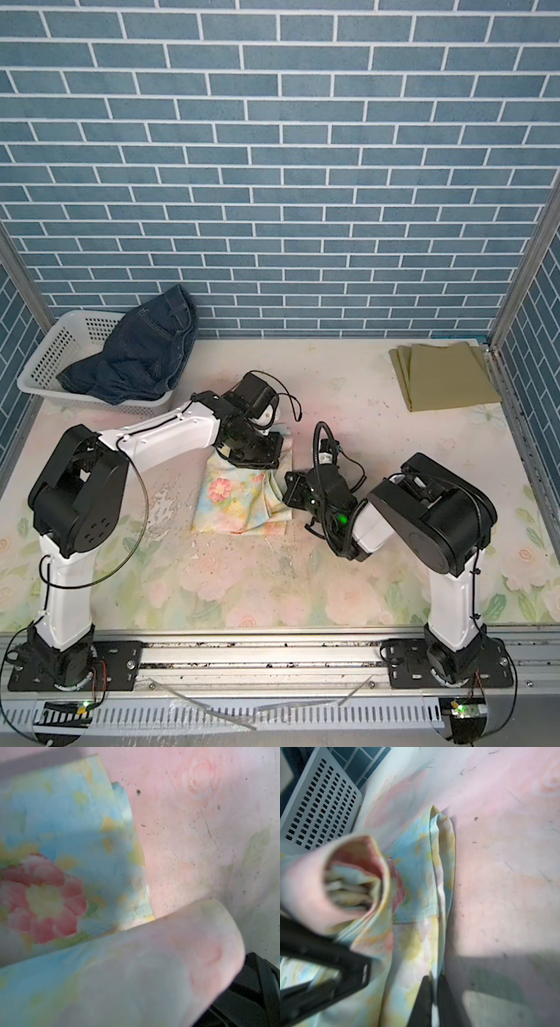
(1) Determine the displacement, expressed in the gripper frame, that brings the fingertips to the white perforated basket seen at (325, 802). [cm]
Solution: left 20.2, up 9.5, forward 28.6
